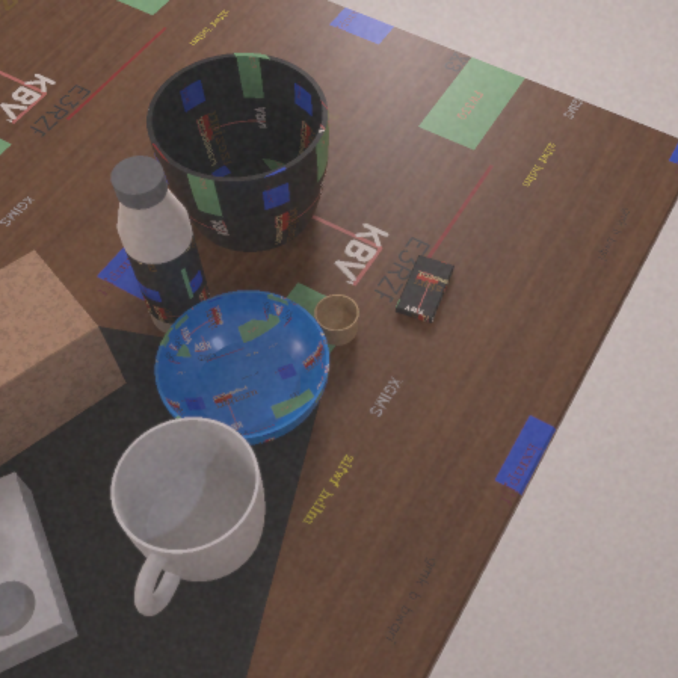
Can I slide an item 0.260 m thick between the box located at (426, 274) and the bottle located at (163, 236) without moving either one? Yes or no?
no

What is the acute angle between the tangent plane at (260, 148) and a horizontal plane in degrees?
72

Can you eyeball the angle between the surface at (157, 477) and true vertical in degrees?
7

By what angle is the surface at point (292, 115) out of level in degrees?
83

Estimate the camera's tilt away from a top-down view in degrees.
32

